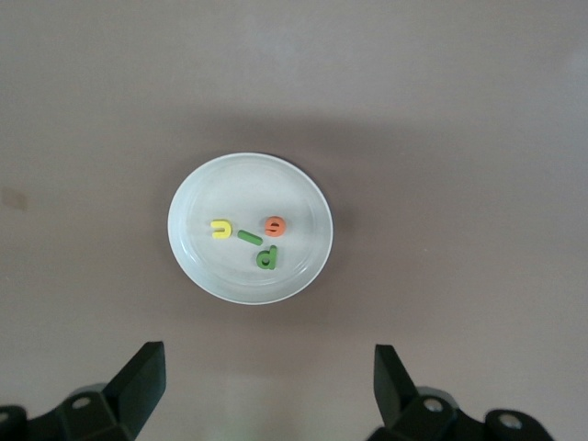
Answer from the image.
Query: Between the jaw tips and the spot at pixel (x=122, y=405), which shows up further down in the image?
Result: the spot at pixel (x=122, y=405)
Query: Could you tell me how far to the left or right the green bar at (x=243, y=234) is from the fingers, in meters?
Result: 0.052 meters left
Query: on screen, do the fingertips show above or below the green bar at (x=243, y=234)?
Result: below
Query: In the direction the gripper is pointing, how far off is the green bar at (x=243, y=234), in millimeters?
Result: 287 millimeters
